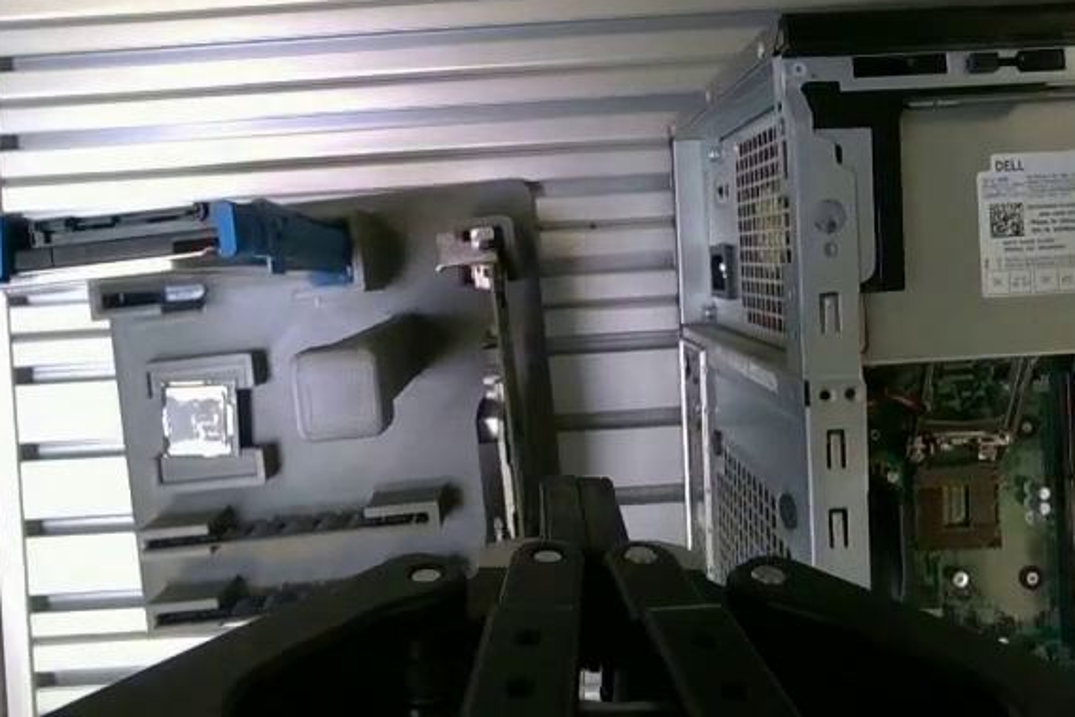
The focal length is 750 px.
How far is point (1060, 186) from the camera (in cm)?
22.0
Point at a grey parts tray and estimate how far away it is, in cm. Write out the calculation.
Location: (407, 447)
Opposite edges: (123, 416), (546, 364)
Span in the image = sqrt((546 - 123)^2 + (416 - 364)^2) = 426 px
Physical span: about 21.4 cm
Depth = focal length * physical span / span in the image = 750 * 21.4 / 426 = 37.7 cm
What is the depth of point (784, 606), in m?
0.10
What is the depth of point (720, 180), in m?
0.33
